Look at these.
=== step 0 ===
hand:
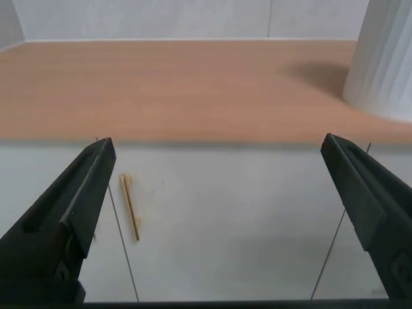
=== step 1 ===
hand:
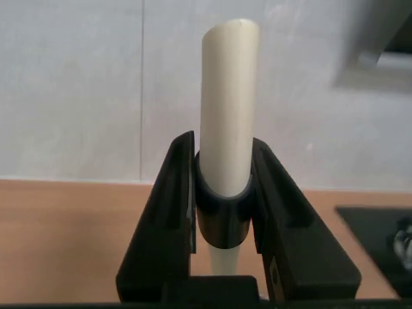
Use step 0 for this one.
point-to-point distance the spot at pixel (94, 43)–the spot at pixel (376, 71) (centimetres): 77.4
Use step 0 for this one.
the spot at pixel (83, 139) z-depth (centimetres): 38.4
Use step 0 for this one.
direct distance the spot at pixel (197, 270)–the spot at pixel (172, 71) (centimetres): 43.9
